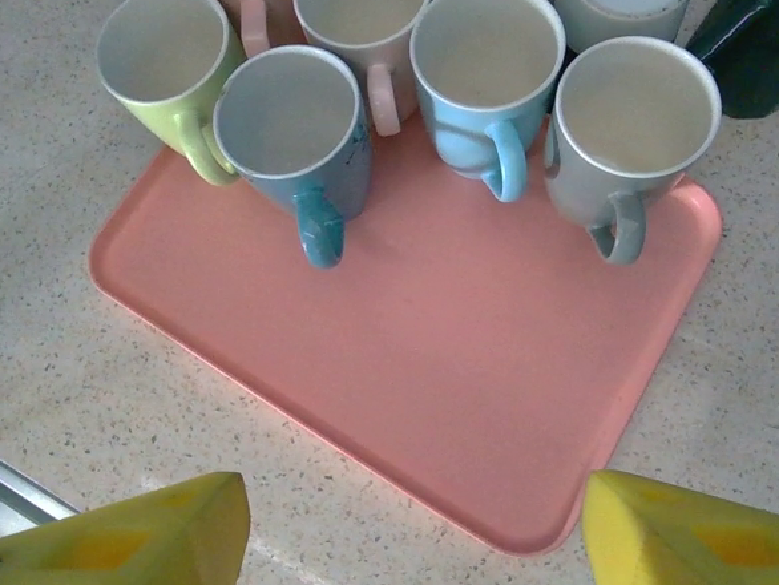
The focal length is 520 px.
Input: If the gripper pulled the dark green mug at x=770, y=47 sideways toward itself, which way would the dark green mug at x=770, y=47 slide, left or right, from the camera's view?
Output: left
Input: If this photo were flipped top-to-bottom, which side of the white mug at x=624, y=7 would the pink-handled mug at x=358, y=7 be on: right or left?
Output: left
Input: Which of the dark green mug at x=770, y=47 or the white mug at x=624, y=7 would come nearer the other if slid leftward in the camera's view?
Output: the dark green mug
